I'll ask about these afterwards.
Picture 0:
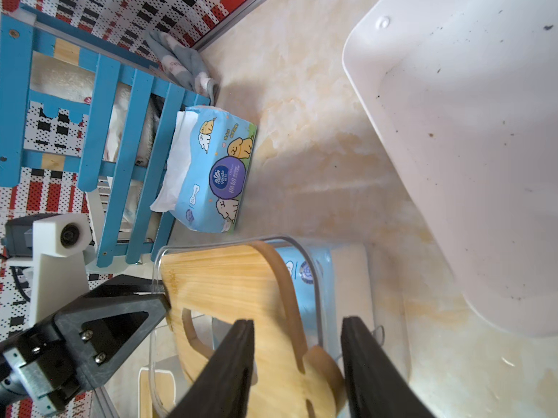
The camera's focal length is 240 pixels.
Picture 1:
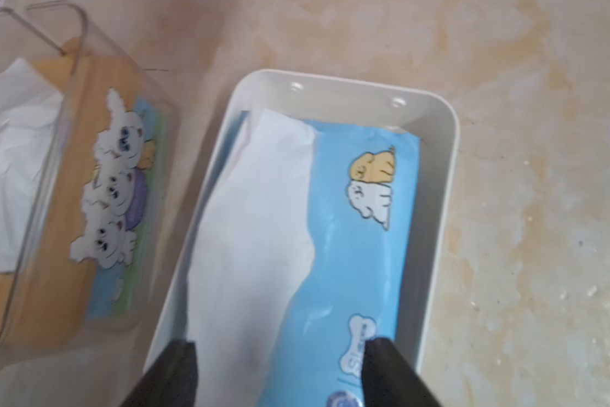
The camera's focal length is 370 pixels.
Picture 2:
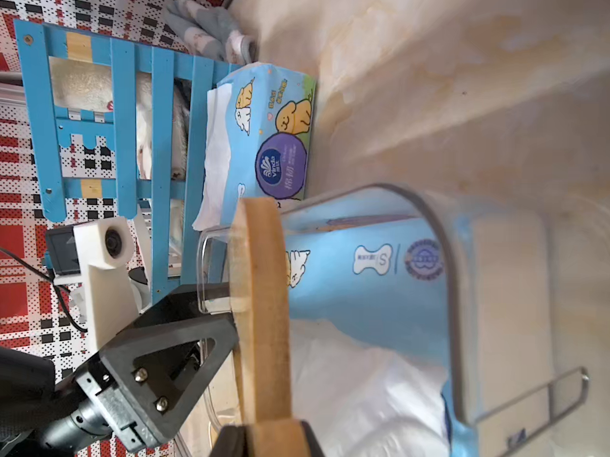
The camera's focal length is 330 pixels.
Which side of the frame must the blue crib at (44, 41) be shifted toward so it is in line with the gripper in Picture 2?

right

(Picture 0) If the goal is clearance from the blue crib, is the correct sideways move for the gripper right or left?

right

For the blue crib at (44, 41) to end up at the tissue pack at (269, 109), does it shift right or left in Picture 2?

right

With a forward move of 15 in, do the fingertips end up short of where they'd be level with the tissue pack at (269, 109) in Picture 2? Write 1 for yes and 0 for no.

0

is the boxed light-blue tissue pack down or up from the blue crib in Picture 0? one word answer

down

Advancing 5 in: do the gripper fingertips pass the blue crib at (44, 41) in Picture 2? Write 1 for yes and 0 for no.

0

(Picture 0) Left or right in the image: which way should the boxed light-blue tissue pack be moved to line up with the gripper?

right

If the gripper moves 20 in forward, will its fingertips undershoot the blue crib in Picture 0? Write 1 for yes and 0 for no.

0

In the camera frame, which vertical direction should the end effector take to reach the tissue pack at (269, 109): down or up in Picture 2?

up

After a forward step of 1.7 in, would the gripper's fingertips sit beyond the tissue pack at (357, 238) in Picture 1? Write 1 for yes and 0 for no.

0

